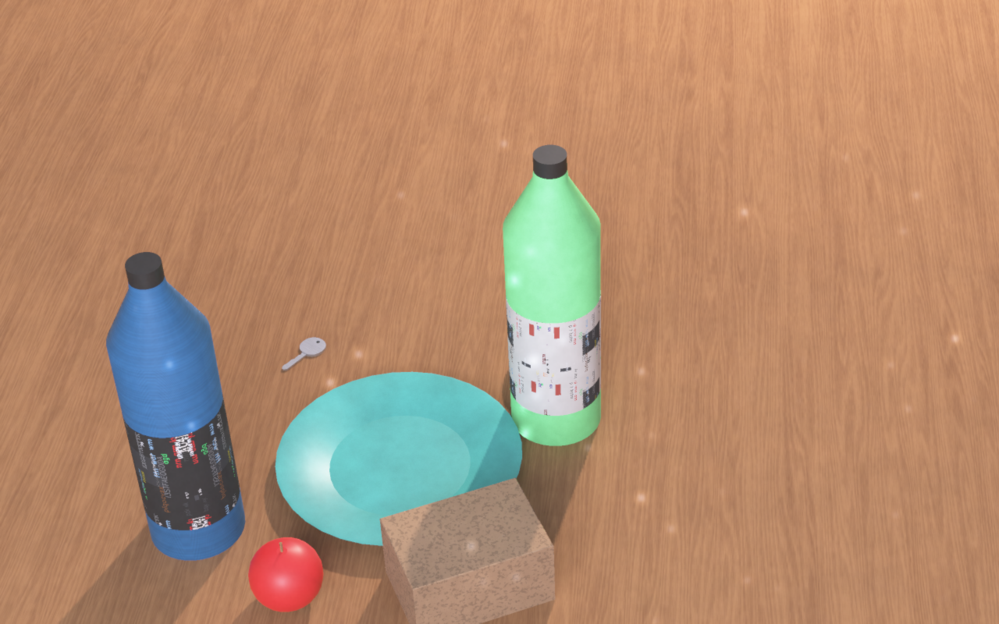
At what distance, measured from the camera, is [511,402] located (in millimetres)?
1767

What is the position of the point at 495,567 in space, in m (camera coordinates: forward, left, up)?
(1.552, 0.004, -0.217)

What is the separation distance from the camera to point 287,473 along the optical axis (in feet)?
5.642

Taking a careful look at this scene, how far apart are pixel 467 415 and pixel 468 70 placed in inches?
25.10

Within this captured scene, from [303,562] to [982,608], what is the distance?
58.9 cm

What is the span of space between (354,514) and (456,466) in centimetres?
11.3

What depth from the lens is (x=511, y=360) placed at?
5.653 feet

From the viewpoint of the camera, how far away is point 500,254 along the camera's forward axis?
198.8cm

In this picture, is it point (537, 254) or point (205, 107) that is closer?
point (537, 254)

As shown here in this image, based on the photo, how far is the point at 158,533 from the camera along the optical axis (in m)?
1.652

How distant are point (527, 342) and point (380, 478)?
0.637 feet

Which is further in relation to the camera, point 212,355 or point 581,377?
point 581,377

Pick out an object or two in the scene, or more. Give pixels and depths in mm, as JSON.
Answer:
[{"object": "box", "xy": [469, 557], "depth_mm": 1556}, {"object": "bottle", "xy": [553, 306], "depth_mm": 1644}]

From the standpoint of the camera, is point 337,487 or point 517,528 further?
point 337,487

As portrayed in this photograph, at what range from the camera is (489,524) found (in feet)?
5.198

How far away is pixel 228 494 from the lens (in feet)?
5.376

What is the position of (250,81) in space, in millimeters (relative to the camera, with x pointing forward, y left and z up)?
(2274, 310, 287)

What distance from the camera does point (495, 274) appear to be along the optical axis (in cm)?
196.1
